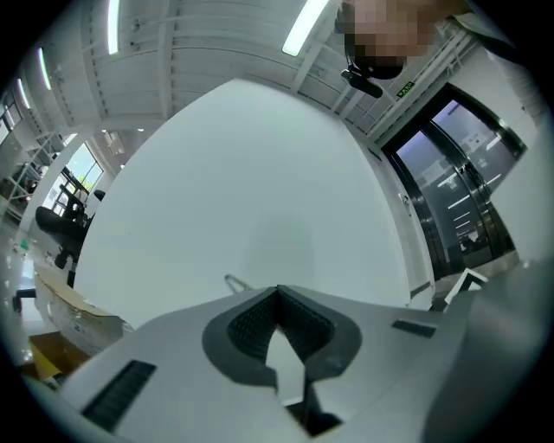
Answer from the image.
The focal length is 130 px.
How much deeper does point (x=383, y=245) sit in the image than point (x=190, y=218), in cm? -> The range offset of point (x=383, y=245) beyond point (x=190, y=218) is 29.8 centimetres.
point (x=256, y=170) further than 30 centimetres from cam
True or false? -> True
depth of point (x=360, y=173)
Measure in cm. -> Measured from the camera, point (x=360, y=173) is 87.1 centimetres away.
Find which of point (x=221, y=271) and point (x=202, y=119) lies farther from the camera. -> As for point (x=221, y=271) and point (x=202, y=119), the farther away is point (x=202, y=119).
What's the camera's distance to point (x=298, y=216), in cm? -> The distance between the lens and point (x=298, y=216) is 46.5 centimetres.
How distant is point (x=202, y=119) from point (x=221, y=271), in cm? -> The vector from point (x=221, y=271) to point (x=202, y=119) has a length of 71.5 centimetres.
